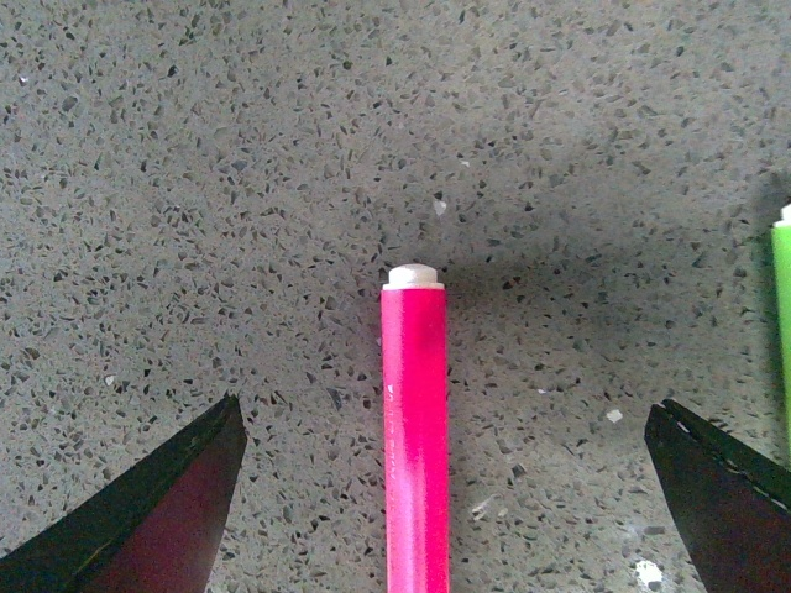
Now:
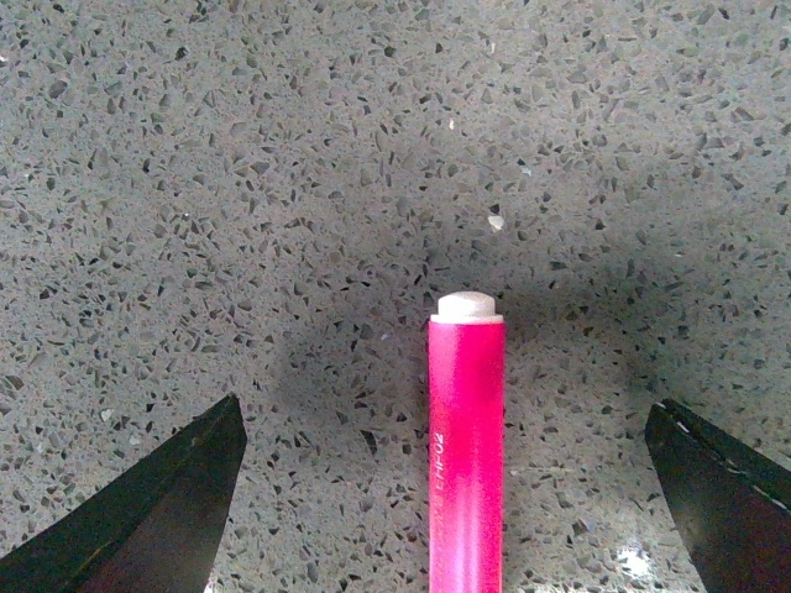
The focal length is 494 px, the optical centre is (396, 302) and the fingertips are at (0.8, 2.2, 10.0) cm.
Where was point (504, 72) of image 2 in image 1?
[444, 80]
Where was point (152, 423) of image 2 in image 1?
[149, 386]
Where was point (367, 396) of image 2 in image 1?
[332, 359]
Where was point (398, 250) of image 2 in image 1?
[357, 232]
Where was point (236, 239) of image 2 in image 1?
[220, 226]
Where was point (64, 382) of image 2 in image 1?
[74, 352]
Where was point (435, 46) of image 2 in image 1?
[386, 59]
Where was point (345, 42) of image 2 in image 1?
[310, 58]
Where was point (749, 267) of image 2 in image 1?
[658, 240]
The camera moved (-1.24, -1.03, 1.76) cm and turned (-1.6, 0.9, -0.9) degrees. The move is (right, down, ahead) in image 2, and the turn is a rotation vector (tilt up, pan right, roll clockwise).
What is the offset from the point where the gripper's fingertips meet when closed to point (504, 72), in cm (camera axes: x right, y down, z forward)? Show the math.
In image 1: (444, 80)
Lens distortion: small
With the camera's turn undone = (444, 80) rotated by (1.6, -0.9, 0.9) degrees = (440, 64)
Disparity in x = 440 - 504 = -64 px
Pixels from centre = 440 - 396 = 44 px
Depth = (focal length · move right - pixels from centre · move ahead) / disparity = (494 · (-1.24) - 44 · 1.76) / (-64) = (-612.56 - 77.44) / (-64) = -690 / (-64) = 10.8 cm
Right of the camera = (x - centre x) · depth / focal length = (504 - 396) · 10.8 / 494 = 2.4 cm
Down from the camera = (y - centre y) · depth / focal length = (72 - 302) · 10.8 / 494 = -5.0 cm
From the fingertips = (right, down, depth) - fingertips = (2.4, -5.0, 10.8) - (0.8, 2.2, 10.0) = (1.6, -7.2, 0.8) cm
Between the fingers? no
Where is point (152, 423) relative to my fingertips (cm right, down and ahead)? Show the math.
In image 1: (149, 386)
Lens distortion: small
With the camera's turn undone = (149, 386) rotated by (1.6, -0.9, 0.9) degrees = (139, 369)
Disparity in y = 369 - 423 = -54 px
Pixels from centre = 369 - 302 = 67 px
Depth = (focal length · move down - pixels from centre · move ahead) / disparity = (494 · (-1.03) - 67 · 1.76) / (-54) = (-508.82 - 117.92) / (-54) = -626.74 / (-54) = 11.6 cm
Right of the camera = (x - centre x) · depth / focal length = (152 - 396) · 11.6 / 494 = -5.7 cm
Down from the camera = (y - centre y) · depth / focal length = (423 - 302) · 11.6 / 494 = 2.8 cm
From the fingertips = (right, down, depth) - fingertips = (-5.7, 2.8, 11.6) - (0.8, 2.2, 10.0) = (-6.5, 0.6, 1.6) cm
Between the fingers? no
